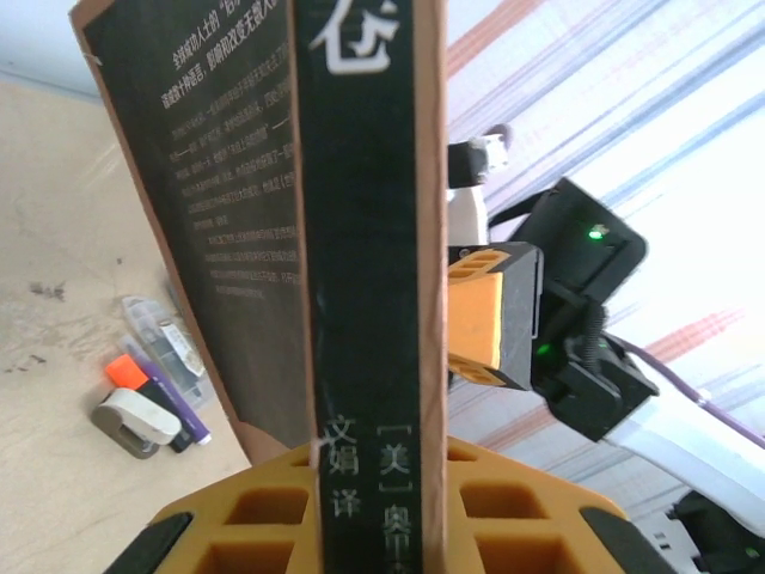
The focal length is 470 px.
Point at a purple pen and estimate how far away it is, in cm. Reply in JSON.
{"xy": [195, 421], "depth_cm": 47.0}
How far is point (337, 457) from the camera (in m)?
0.05
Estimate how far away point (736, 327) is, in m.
0.62
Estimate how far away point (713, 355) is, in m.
0.64
